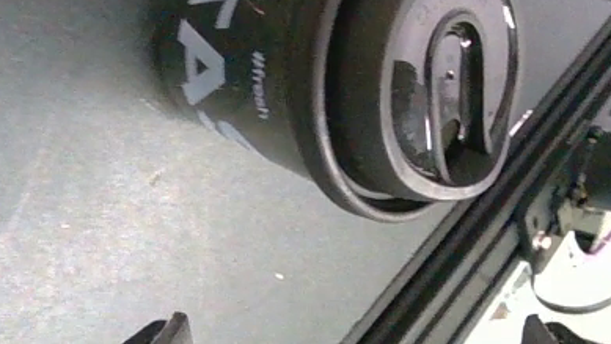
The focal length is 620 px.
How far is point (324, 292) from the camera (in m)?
0.315
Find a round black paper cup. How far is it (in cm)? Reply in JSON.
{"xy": [355, 57], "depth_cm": 15.0}
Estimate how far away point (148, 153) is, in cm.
23.0
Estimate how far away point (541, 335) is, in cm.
8.6
